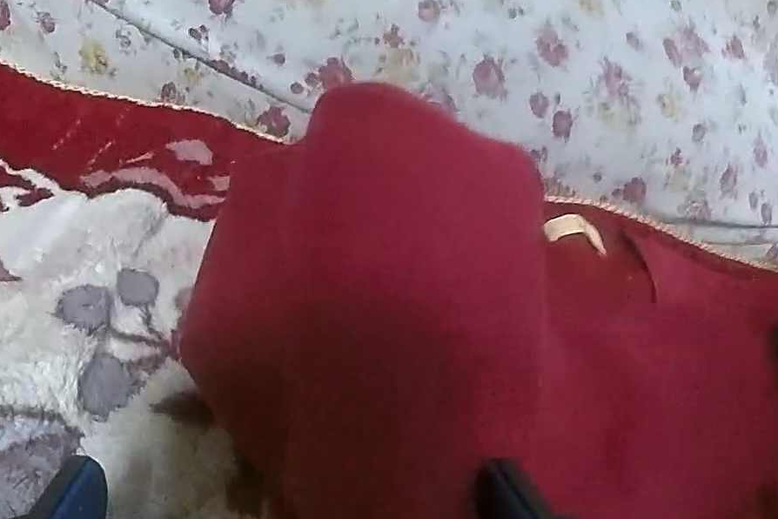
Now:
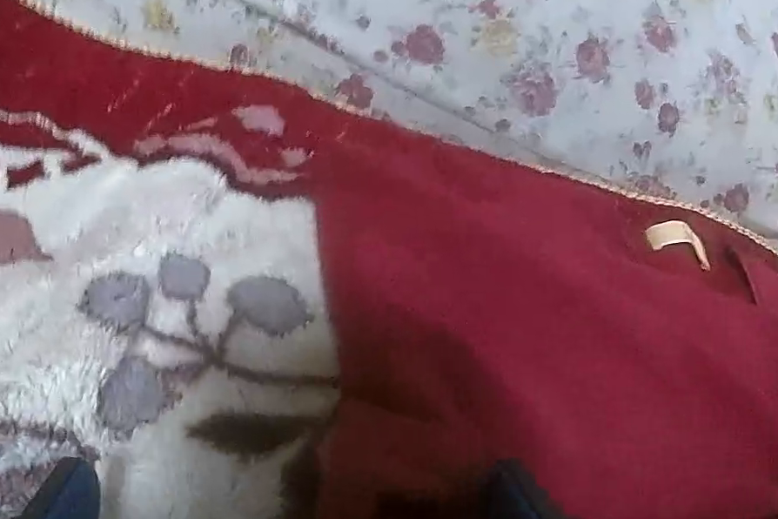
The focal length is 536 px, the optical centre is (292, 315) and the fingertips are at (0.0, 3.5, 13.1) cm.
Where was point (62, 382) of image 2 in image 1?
[48, 373]
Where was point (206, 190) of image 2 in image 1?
[150, 214]
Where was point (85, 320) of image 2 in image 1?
[61, 323]
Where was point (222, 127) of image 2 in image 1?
[158, 160]
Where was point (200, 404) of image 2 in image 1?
[161, 387]
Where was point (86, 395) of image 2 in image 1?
[68, 384]
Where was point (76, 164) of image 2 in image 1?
[30, 198]
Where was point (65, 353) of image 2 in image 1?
[48, 349]
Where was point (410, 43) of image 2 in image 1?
[322, 75]
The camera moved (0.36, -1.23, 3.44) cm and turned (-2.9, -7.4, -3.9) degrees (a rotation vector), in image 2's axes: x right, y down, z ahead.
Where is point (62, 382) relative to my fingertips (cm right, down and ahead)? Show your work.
In image 1: (48, 373)
Lens distortion: too large to triangulate
Depth ~ 13.6 cm
Right of the camera ~ -6.3 cm
Down from the camera ~ 1.8 cm
From the fingertips = (right, down, depth) - fingertips = (-6.3, 1.8, 13.6) - (0.0, 3.5, 13.1) = (-6.3, -1.7, 0.5) cm
Is that point where the fingertips would close? no
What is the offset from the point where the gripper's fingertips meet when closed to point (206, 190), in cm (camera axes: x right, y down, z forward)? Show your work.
In image 1: (150, 214)
Lens distortion: too large to triangulate
Depth ~ 20.2 cm
Right of the camera ~ -3.3 cm
Down from the camera ~ -4.9 cm
From the fingertips = (right, down, depth) - fingertips = (-3.3, -4.9, 20.2) - (0.0, 3.5, 13.1) = (-3.3, -8.4, 7.1) cm
Is that point where the fingertips would close? no
